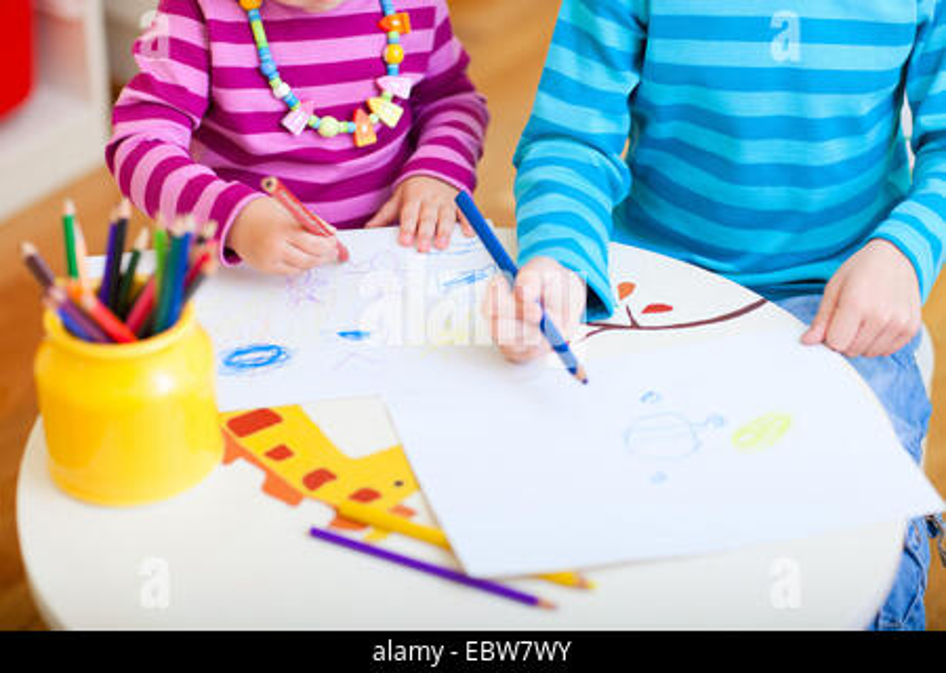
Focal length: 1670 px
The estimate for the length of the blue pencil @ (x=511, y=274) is one hundred sixty-seven millimetres.
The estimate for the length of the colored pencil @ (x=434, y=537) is one hundred sixty-nine millimetres.
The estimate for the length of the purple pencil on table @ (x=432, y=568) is one hundred fifty-three millimetres.
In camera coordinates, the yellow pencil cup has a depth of one thousand seven millimetres.
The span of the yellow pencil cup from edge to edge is one hundred ten millimetres.
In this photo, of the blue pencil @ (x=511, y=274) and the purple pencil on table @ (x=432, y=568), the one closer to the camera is the purple pencil on table.
